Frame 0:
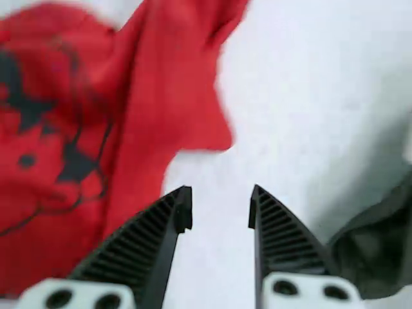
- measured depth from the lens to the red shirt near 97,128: 19 cm
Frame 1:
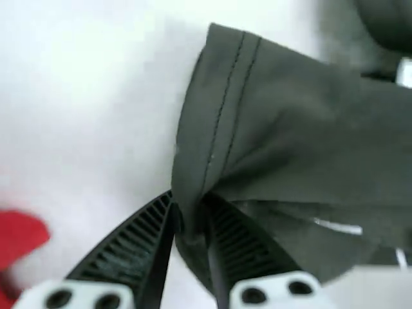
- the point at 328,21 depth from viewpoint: 13 cm
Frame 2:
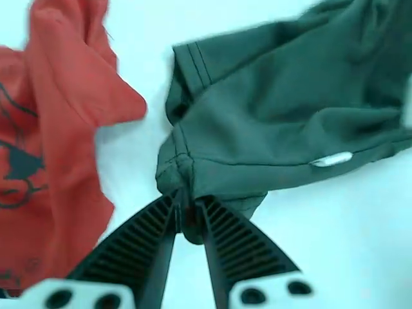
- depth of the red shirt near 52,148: 20 cm
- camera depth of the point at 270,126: 20 cm
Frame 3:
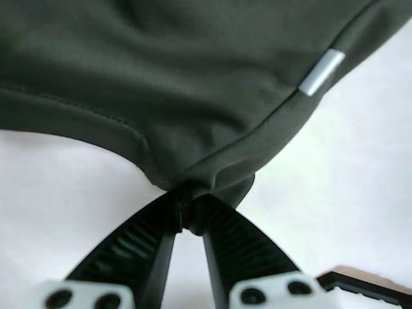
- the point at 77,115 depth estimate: 13 cm
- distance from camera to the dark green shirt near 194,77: 12 cm
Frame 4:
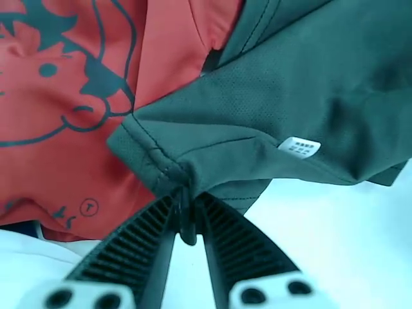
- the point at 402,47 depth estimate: 16 cm
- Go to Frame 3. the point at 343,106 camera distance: 12 cm
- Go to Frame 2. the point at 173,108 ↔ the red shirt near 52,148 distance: 9 cm
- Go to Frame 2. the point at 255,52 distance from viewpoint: 20 cm
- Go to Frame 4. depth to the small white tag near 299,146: 16 cm
